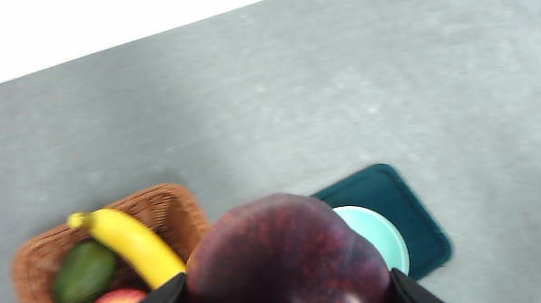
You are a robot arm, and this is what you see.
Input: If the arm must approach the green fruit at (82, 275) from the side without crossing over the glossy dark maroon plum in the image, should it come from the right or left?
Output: left
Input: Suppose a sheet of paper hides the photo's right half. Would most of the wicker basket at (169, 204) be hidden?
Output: no
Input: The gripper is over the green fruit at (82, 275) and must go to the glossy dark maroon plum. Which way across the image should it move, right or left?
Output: right
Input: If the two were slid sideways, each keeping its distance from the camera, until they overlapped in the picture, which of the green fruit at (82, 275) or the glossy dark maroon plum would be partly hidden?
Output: the green fruit
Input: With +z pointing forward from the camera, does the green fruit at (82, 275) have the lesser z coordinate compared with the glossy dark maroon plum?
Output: no
